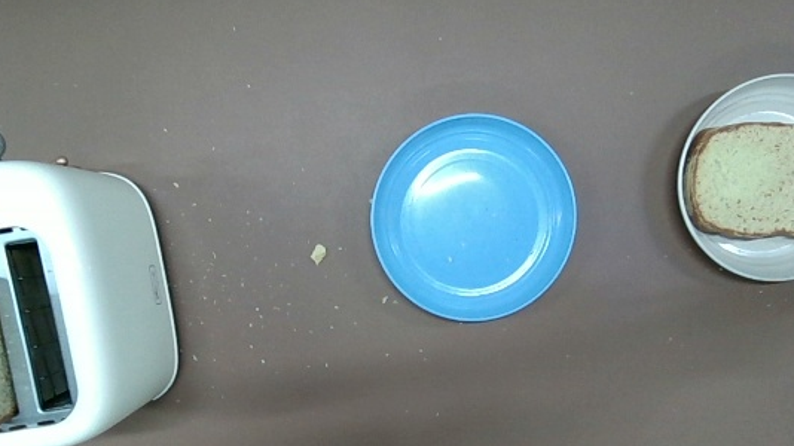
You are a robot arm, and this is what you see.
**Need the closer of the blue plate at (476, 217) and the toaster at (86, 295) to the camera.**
the toaster

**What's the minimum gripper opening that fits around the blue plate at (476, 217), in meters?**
about 0.200 m

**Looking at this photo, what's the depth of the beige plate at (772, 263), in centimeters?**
about 57.2 cm

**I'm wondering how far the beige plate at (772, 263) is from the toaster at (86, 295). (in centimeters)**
about 63.0 cm

